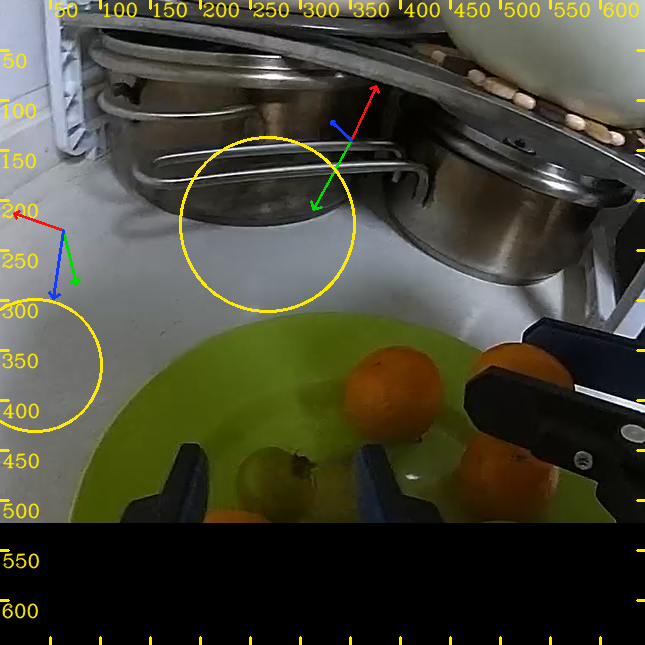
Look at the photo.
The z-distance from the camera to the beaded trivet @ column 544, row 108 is 8.1 in.
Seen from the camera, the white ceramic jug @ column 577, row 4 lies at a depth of 6.5 in.
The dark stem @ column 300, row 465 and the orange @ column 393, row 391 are 1.8 in apart.
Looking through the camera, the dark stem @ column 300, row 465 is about 6.4 in away.
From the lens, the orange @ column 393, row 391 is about 7.2 in away.
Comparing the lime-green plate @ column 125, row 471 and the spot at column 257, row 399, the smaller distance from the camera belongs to the lime-green plate @ column 125, row 471.
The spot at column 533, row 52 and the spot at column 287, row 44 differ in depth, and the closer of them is the spot at column 533, row 52.
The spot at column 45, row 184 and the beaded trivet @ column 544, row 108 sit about 12.7 in from each other.
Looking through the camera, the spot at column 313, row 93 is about 10.2 in away.
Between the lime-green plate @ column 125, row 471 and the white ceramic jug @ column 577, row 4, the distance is 10.1 in.
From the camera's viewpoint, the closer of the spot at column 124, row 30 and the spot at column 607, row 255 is the spot at column 124, row 30.
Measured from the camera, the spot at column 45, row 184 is 12.6 in away.
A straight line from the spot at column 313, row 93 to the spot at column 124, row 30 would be 4.6 in long.
